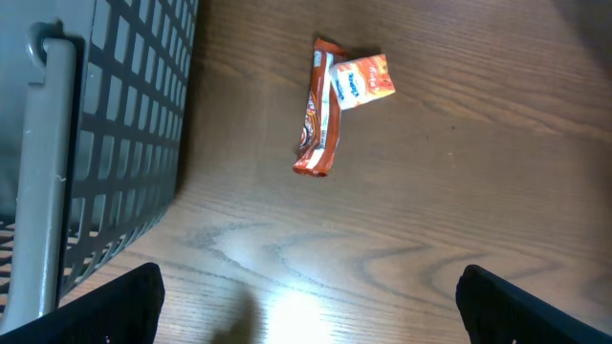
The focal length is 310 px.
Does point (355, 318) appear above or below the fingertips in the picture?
below
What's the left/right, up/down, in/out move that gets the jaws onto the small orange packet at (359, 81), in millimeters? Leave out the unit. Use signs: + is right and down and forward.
(59, -7, 302)
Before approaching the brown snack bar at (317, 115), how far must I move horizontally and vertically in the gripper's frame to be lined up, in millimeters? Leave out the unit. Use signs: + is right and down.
(12, 33)
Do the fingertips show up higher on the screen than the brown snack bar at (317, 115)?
no
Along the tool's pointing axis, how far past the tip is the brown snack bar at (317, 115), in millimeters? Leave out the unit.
301
